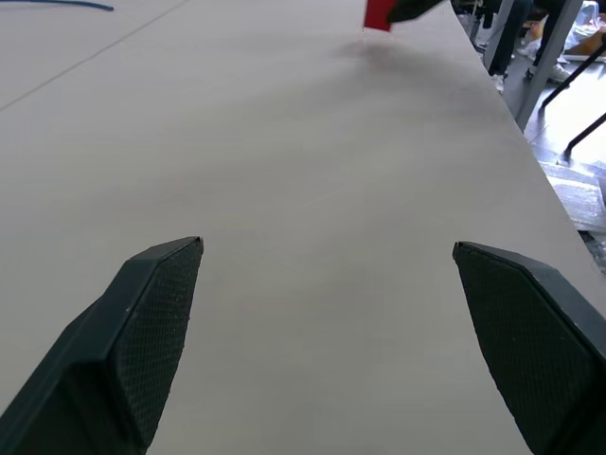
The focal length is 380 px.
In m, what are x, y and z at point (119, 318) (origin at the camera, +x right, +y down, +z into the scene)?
(-0.030, 0.015, 0.061)

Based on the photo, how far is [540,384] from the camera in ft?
0.22

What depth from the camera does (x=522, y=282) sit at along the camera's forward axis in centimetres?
7.3

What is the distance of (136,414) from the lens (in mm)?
62

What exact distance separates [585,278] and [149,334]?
0.19 meters

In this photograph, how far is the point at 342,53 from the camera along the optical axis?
39.3cm

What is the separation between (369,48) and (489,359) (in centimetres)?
39.3

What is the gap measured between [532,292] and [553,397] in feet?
0.06

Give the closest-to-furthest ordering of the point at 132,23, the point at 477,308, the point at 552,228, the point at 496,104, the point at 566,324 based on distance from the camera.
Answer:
the point at 566,324, the point at 477,308, the point at 552,228, the point at 496,104, the point at 132,23

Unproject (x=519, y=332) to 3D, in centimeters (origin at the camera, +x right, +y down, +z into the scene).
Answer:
(4.2, 2.0, 7.3)

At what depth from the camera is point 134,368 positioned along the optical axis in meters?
0.06

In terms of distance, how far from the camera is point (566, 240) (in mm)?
191

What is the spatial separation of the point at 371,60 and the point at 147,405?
386 mm

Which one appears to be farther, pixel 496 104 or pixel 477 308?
pixel 496 104

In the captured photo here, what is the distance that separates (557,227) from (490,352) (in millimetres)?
153

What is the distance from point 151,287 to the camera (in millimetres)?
69

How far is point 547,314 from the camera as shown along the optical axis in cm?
6.5

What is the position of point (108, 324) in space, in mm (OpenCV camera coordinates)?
(-32, 16, 60)

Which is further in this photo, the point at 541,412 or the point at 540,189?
the point at 540,189

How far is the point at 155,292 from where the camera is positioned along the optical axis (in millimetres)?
71

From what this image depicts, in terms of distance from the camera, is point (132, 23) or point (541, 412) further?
point (132, 23)

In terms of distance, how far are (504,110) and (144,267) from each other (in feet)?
1.04

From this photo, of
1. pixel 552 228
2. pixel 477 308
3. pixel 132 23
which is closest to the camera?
pixel 477 308
